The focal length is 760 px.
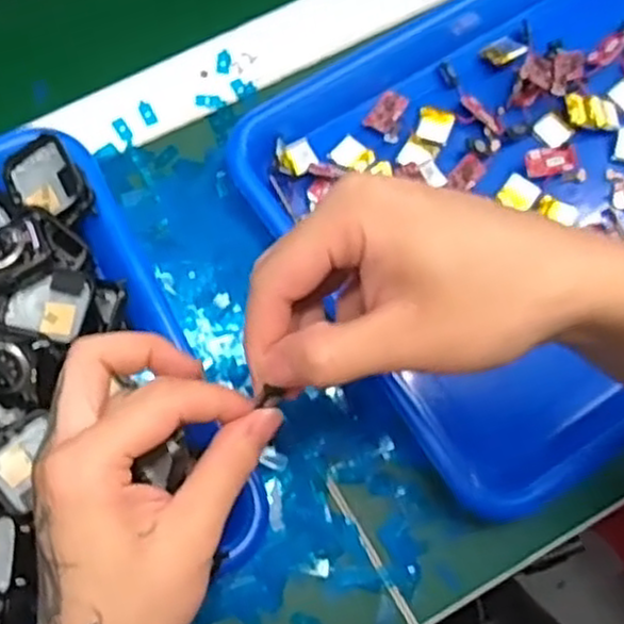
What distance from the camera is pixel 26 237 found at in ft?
1.143

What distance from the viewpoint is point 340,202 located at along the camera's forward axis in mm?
265

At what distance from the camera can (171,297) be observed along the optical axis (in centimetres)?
40.2

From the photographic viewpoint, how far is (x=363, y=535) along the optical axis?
0.391m

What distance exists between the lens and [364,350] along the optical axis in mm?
260

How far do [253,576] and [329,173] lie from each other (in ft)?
0.720

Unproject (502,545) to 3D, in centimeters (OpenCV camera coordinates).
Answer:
(9.6, 12.3, 41.4)

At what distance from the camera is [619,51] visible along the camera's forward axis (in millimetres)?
494

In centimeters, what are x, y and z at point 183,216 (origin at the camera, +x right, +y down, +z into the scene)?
(-7.3, -5.2, 42.3)

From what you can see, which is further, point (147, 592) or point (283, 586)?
point (283, 586)

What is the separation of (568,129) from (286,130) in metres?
0.161

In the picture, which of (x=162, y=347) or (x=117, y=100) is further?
(x=117, y=100)

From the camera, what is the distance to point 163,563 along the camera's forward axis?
262 millimetres

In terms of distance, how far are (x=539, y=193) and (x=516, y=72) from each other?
2.92 inches

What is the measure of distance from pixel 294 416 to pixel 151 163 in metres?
0.165

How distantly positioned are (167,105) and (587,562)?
925 mm

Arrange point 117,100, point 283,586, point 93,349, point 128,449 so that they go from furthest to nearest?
point 117,100, point 283,586, point 93,349, point 128,449

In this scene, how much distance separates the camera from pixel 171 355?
297mm

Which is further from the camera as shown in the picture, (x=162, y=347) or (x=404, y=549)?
(x=404, y=549)

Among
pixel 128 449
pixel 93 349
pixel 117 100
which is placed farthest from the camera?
pixel 117 100

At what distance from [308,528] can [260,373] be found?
13.7cm

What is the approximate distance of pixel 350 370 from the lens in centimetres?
26.0

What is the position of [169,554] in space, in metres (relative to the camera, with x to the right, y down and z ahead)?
(-0.051, 0.087, 0.264)
